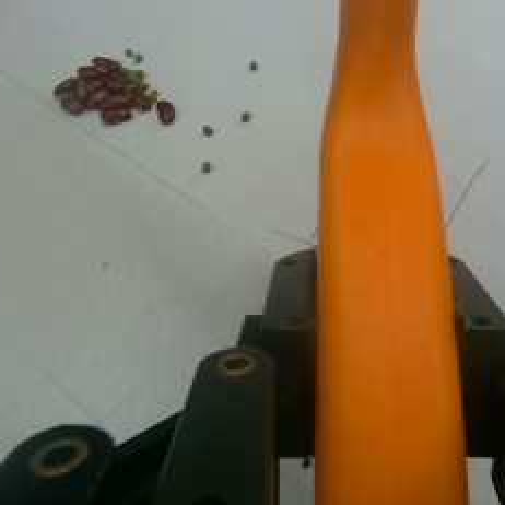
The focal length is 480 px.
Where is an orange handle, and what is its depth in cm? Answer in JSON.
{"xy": [390, 447], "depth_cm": 7.0}
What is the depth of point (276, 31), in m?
0.286
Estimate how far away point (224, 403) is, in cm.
6.3
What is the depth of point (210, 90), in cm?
26.0
